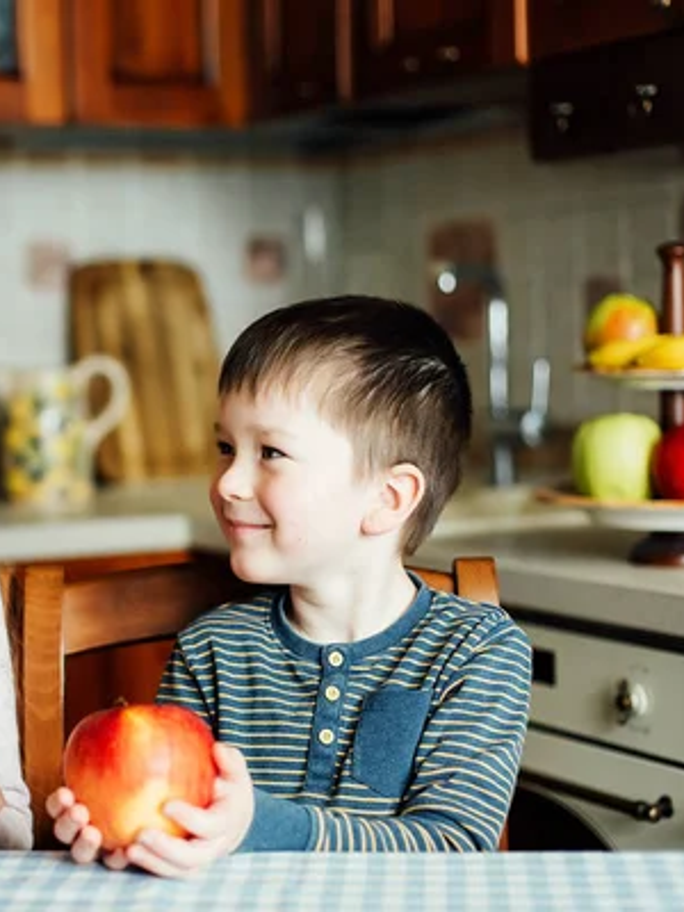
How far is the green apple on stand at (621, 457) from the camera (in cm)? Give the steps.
Endpoints: (572, 440), (659, 440)
Real size ≈ 9.5 cm
Size in the image = 659 - 572 = 87 px
Focal length ≈ 1790 px
Distance from the camera = focal length × real size / size in the image = 1790 × 9.5 / 87 = 195.5 cm
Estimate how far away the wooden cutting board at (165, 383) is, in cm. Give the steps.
Endpoints: (133, 258), (158, 479)
Real size ≈ 39.0 cm
Size in the image = √((158 - 133)² + (479 - 258)²) = 222 px
Distance from the camera = focal length × real size / size in the image = 1790 × 39.0 / 222 = 314.5 cm
